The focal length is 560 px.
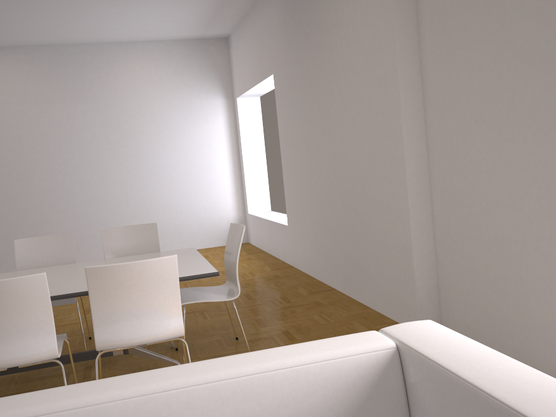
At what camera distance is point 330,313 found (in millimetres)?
4902

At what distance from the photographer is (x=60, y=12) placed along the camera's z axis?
707 centimetres

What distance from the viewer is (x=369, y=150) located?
459 cm

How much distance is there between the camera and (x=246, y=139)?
936 cm

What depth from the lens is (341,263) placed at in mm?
5524

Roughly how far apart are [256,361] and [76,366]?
3.13 metres

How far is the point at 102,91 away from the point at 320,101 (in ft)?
15.5

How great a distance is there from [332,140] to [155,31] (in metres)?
4.42

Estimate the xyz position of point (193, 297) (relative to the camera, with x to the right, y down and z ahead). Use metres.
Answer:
(-0.59, 0.62, 3.93)

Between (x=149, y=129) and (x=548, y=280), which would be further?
(x=149, y=129)

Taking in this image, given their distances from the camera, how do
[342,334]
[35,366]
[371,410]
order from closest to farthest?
1. [371,410]
2. [35,366]
3. [342,334]

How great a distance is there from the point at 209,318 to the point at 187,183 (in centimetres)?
457

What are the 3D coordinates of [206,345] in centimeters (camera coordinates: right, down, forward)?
(-56, 106, 436)

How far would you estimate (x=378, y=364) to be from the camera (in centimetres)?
152

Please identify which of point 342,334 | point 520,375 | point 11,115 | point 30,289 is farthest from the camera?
point 11,115

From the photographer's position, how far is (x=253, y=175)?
942 cm

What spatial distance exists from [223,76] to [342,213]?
4912 millimetres

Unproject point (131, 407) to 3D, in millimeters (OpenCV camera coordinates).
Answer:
(-352, 479, 1351)

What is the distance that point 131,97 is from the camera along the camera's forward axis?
356 inches

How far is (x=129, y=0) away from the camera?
6861mm

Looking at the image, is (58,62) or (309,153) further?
(58,62)

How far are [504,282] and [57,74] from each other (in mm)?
7609

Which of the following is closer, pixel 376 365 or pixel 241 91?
pixel 376 365
